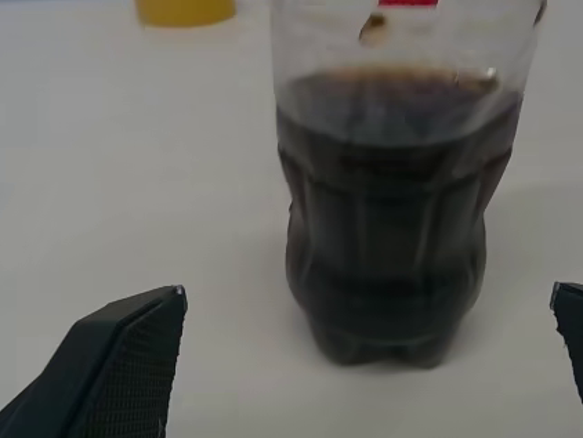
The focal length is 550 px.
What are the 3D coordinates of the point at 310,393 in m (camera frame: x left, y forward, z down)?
(-0.005, 0.152, 0.049)

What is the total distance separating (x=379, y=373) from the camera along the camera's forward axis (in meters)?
0.156

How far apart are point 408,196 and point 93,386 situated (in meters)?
0.083

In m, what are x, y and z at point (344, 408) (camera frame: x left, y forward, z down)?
(-0.015, 0.147, 0.052)

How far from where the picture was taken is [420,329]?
150mm

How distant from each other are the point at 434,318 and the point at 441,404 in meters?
0.024

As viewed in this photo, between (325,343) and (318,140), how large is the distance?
65 mm

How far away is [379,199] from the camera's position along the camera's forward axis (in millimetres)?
128

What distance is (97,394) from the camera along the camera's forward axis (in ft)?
0.215

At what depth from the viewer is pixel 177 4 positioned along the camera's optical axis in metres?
0.449

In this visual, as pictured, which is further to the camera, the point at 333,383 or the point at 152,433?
the point at 333,383

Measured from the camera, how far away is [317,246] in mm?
149

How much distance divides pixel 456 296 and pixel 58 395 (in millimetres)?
112

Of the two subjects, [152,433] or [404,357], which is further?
[404,357]

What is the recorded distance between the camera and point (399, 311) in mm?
146

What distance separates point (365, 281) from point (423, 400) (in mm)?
38

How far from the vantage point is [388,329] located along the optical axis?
14.9cm

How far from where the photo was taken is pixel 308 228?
149 millimetres

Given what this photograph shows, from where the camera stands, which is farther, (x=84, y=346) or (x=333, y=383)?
(x=333, y=383)

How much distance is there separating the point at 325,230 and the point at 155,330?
6.5 centimetres

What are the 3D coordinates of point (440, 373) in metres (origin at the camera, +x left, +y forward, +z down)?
(-0.043, 0.155, 0.045)
